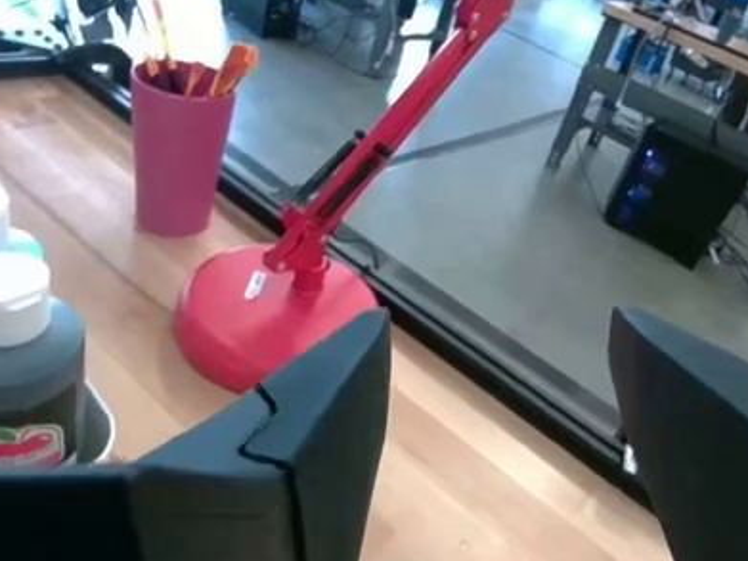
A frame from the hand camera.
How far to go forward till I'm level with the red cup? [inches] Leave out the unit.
14.5
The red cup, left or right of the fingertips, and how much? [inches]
8.6 left
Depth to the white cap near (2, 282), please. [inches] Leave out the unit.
8.3
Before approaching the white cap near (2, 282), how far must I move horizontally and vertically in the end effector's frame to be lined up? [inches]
6.5 left, 1.4 down
